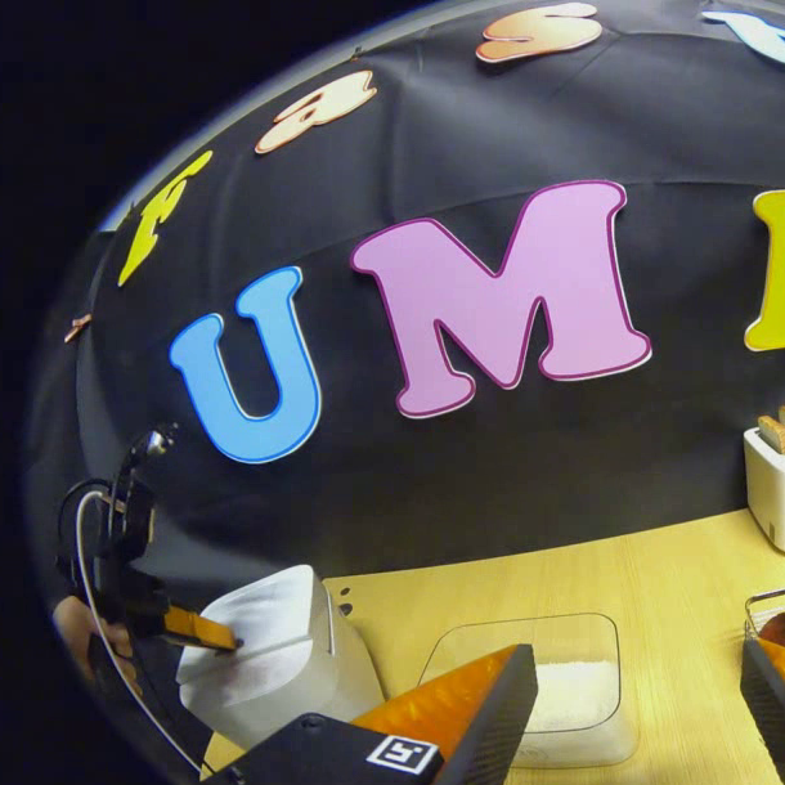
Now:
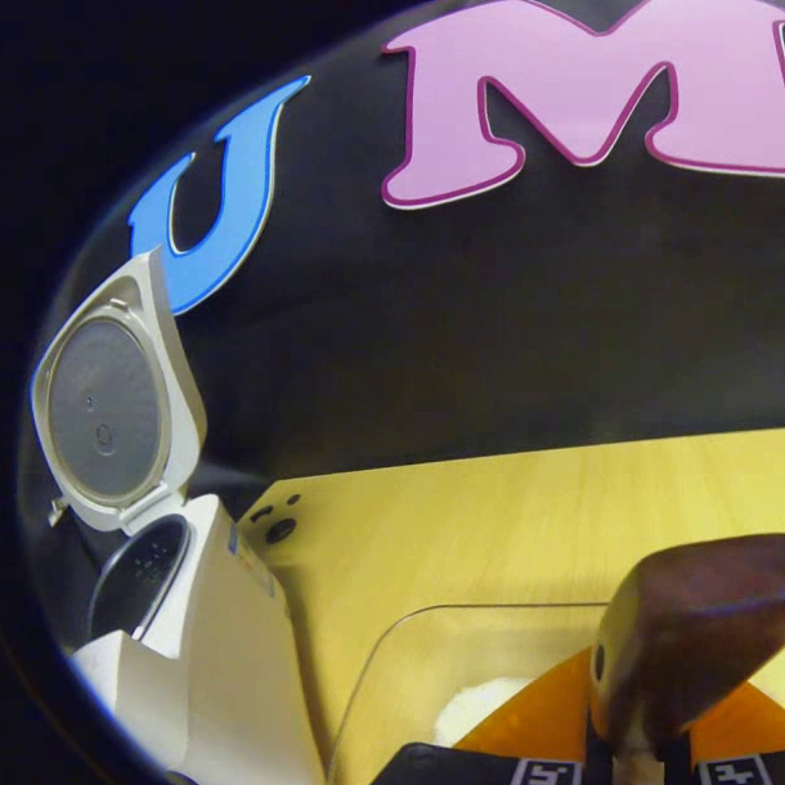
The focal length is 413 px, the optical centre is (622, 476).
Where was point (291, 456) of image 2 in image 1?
[341, 562]
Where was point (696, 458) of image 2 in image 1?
[612, 551]
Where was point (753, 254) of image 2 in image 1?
[621, 422]
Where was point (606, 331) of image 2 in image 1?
[541, 481]
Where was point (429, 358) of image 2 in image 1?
[438, 502]
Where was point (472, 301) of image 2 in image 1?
[461, 470]
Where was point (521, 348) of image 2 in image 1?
[493, 494]
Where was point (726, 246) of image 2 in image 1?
[602, 422]
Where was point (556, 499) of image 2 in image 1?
[525, 583]
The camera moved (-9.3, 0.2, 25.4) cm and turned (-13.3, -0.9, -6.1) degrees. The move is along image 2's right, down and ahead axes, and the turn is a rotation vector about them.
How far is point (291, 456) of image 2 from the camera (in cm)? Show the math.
In image 1: (341, 562)
Lens distortion: too large to triangulate
Depth by eye: about 40.4 cm
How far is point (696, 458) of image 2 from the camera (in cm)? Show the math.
In image 1: (612, 551)
Lens distortion: too large to triangulate
Depth by eye: about 44.1 cm
